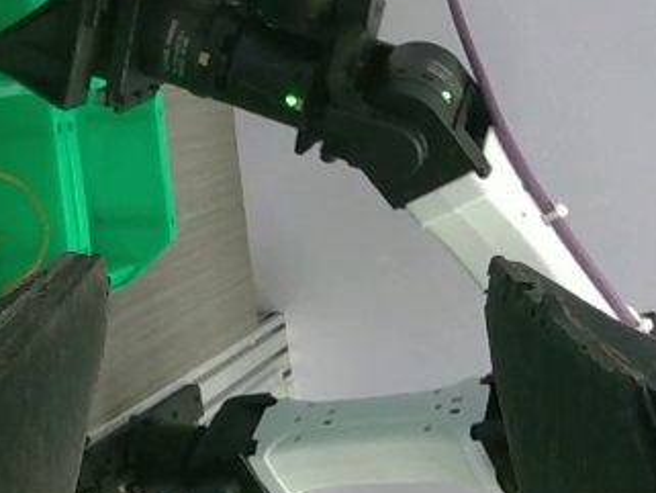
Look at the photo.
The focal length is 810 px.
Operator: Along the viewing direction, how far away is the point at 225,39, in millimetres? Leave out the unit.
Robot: 427
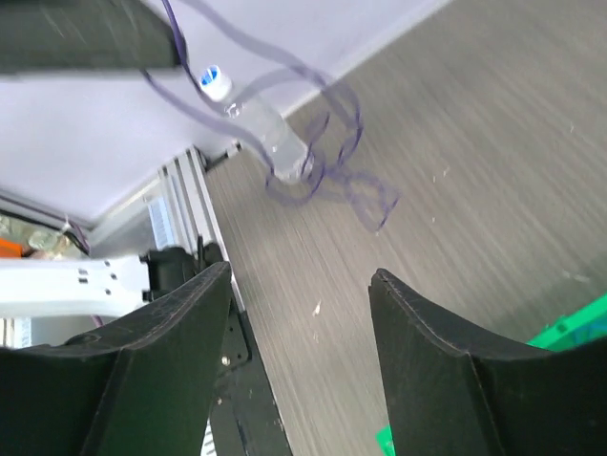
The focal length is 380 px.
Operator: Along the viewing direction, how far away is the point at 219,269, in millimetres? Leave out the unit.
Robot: 136
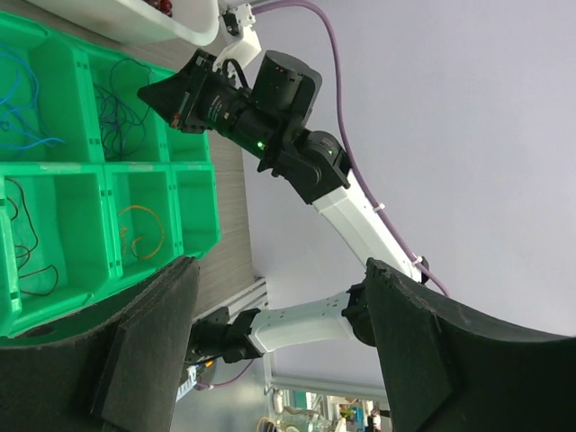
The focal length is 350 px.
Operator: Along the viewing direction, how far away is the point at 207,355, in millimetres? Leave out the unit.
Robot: 680
